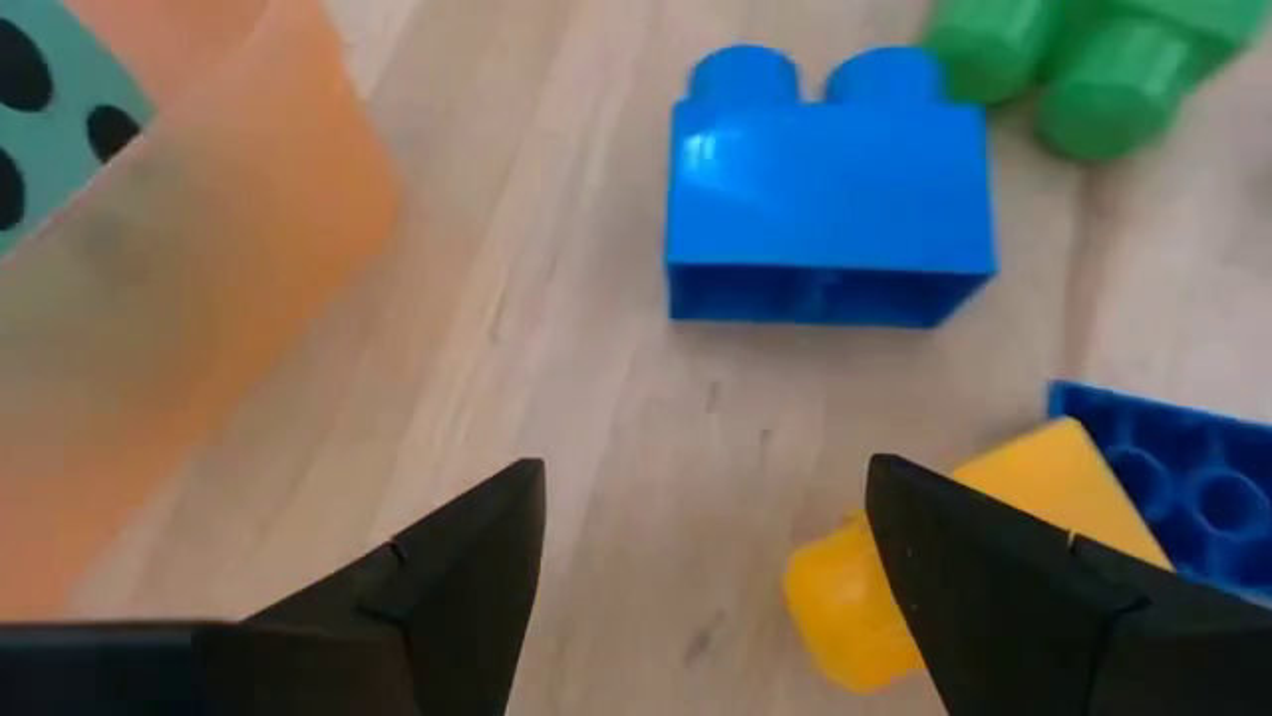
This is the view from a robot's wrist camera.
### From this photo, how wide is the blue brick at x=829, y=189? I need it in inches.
2.6 inches, roughly.

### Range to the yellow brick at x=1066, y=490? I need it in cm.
About 10.8 centimetres from the camera.

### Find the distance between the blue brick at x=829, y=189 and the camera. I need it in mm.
135 millimetres or so.

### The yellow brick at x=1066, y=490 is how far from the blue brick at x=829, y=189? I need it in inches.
Roughly 2.8 inches.

